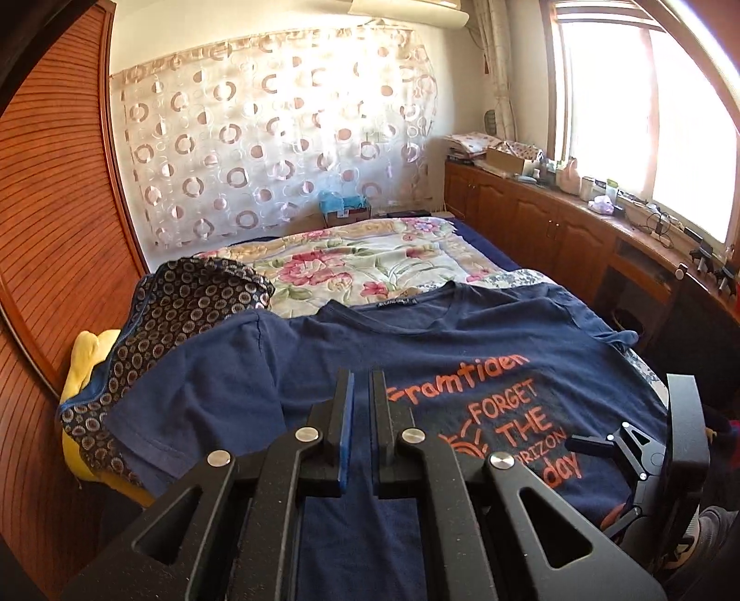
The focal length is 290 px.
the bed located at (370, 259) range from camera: 1.14 meters.
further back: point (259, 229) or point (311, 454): Point (259, 229).
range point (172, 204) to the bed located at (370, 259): 1.55 meters.
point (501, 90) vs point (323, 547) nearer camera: Point (323, 547).
